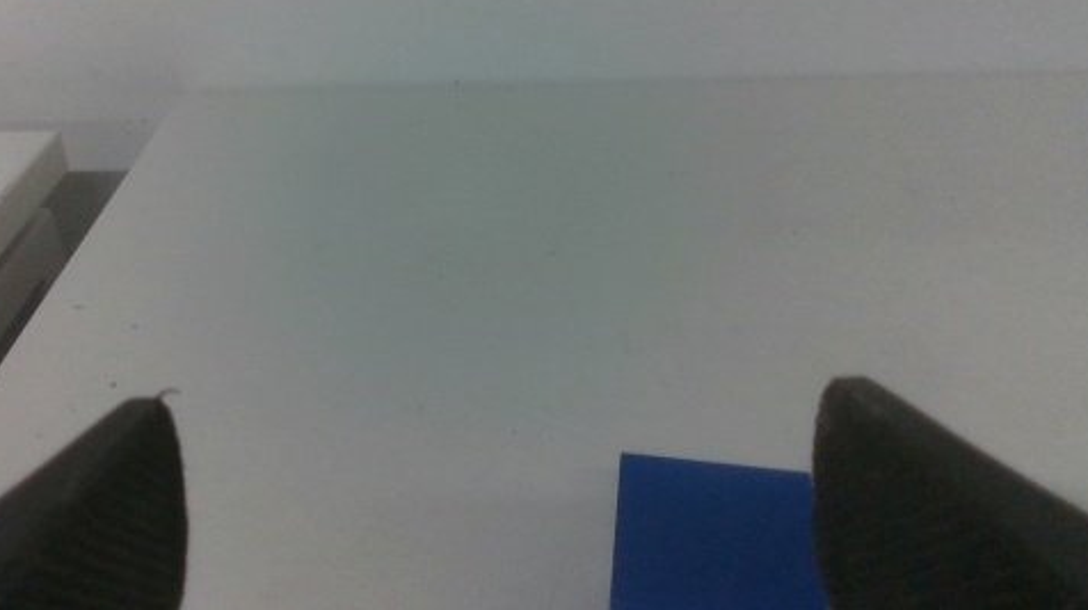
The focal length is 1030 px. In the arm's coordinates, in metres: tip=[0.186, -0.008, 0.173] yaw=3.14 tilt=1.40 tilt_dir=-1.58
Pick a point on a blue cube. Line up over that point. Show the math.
Blue cube: pixel (712, 531)
Spot straight below the gripper: below the picture
Gap right in the picture ≈ 0.061 m
Gap up in the picture ≈ 0.098 m
Picture right, in the arm's axes = (cos(yaw), sin(yaw)) = (cos(3.14), sin(3.14)) = (-1.000, 0.002)
Picture up, in the arm's axes = (-sin(yaw), cos(yaw)) = (-0.002, -1.000)
Move = gap right × picture right + gap up × picture up = 0.061 × (-1.000, 0.002) + 0.098 × (-0.002, -1.000) = (-0.061, -0.098) m
Target = tip + move = (0.186, -0.008) + (-0.061, -0.098) = (0.125, -0.106) m
Distance to move = √((-0.061)² + (-0.098)²) = 0.115 m
Lined up already (within 0.02 m)? 0.115 ≥ 0.02, so no
